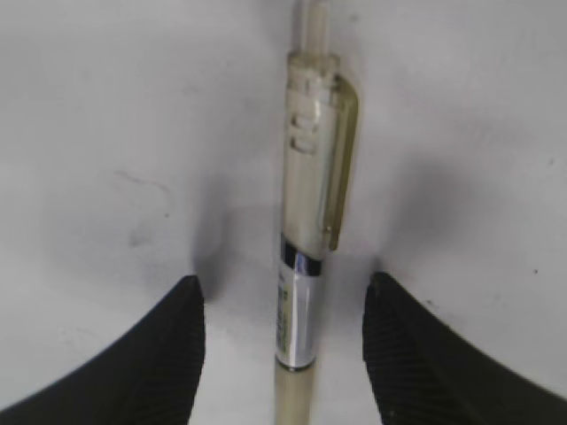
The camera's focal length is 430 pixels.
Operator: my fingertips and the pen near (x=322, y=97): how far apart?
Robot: approximately 5.6cm
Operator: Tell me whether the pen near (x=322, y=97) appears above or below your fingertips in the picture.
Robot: above
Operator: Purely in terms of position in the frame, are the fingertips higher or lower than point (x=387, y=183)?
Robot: lower
